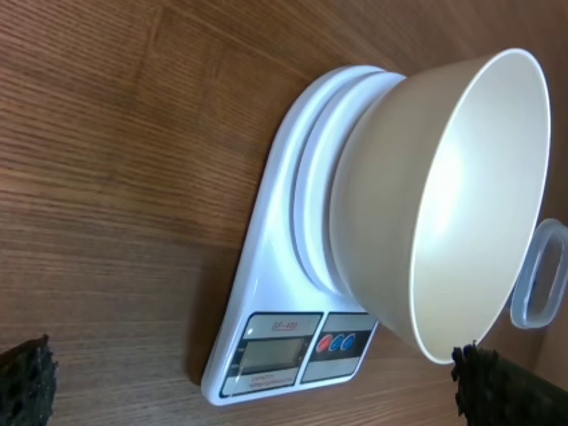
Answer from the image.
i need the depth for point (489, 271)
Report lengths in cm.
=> 29.3 centimetres
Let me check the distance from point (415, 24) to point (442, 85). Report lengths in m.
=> 0.164 metres
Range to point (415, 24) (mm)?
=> 329 millimetres
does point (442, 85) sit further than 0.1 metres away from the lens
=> Yes
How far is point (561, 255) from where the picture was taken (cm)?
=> 49.5 centimetres
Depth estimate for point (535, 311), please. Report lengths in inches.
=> 19.5 inches
